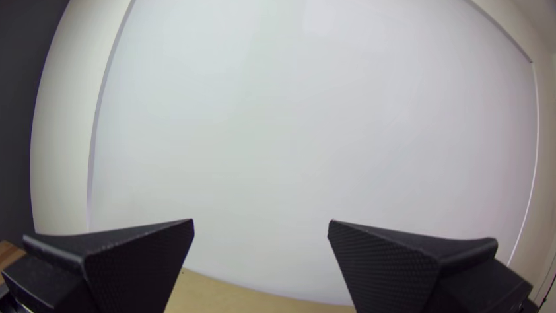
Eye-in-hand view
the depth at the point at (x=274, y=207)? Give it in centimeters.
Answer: That's 56.9 cm.
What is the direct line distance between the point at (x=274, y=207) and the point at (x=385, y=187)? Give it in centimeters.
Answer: About 30.4 cm, straight-line.
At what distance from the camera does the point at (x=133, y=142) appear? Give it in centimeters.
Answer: About 56.7 cm from the camera.
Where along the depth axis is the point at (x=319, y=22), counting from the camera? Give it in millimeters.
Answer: It's about 540 mm away.
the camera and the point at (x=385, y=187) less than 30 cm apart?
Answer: No.
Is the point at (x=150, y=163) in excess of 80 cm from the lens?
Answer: No.
